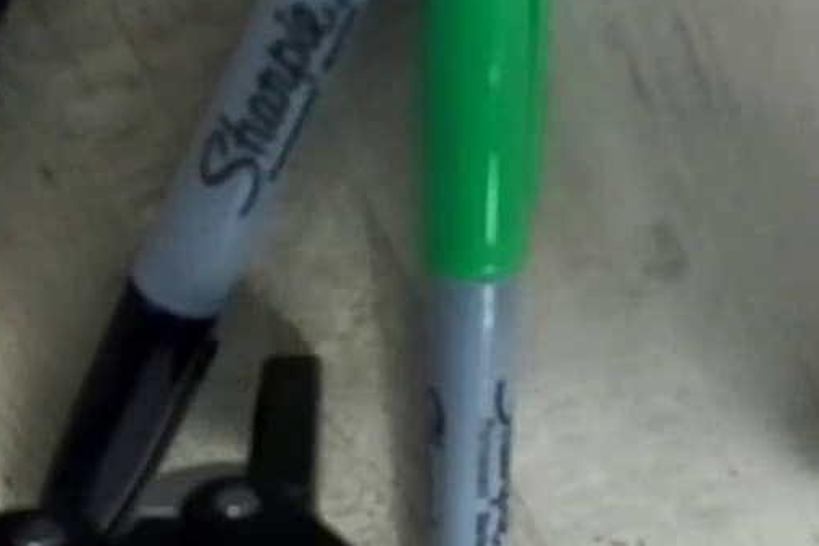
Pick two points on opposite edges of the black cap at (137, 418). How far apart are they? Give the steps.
Real size ≈ 1.4 cm
Edge pixels: (79, 393), (175, 434)
Size in pixels = √((175 - 79)² + (434 - 393)²) = 104 px
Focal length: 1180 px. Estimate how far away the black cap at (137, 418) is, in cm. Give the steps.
Depth = focal length × real size / size in pixels = 1180 × 1.4 / 104 = 15.9 cm
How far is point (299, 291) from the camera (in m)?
0.159
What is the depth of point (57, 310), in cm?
16.2
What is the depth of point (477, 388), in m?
0.150
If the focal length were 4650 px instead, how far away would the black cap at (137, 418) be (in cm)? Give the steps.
Depth = focal length × real size / size in pixels = 4650 × 1.4 / 104 = 62.6 cm
